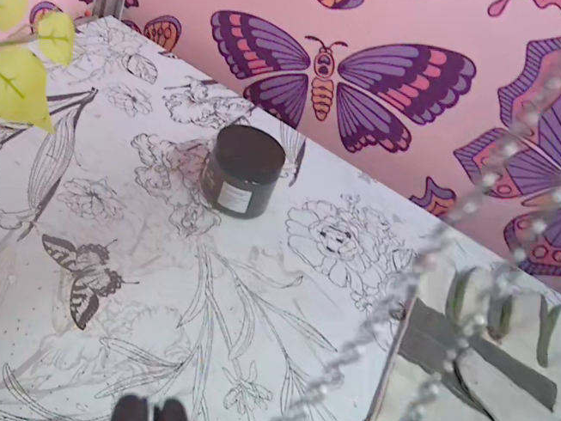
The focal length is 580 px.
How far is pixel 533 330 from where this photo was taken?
614 mm

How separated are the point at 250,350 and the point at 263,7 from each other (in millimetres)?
432

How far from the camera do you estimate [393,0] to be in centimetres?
66.7

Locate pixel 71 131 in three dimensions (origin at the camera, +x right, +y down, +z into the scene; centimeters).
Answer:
(-22.5, -7.8, 58.7)

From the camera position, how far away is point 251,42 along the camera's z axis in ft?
2.531

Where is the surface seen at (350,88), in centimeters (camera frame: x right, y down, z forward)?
(8.1, -14.5, 73.9)

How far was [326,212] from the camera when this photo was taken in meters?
0.648

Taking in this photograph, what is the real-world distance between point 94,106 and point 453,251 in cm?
41.4

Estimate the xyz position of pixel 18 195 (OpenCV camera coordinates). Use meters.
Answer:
(-0.240, -0.011, 0.498)

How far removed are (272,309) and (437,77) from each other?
12.92 inches

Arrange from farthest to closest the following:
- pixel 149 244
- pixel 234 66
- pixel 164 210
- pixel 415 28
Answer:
pixel 234 66
pixel 415 28
pixel 164 210
pixel 149 244

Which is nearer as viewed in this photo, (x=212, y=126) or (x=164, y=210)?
(x=164, y=210)

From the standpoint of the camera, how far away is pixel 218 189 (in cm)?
57.4

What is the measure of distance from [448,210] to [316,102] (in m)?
0.195

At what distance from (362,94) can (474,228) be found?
19.2cm

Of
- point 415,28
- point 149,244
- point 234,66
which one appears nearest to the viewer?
point 149,244

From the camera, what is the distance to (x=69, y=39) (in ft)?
1.081

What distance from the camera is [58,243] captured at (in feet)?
1.568

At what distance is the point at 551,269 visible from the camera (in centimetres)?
74.2

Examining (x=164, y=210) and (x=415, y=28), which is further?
(x=415, y=28)

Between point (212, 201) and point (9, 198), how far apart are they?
198 millimetres

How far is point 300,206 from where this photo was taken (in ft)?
2.091
